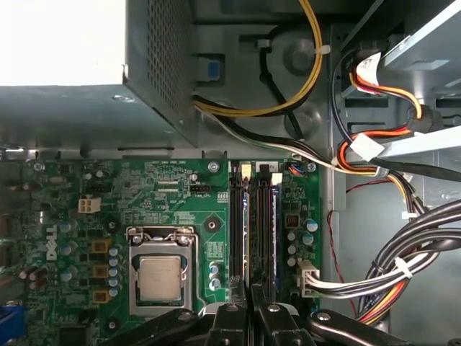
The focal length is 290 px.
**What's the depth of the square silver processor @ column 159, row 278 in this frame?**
approx. 20.6 cm

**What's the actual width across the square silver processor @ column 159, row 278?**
approx. 3.0 cm

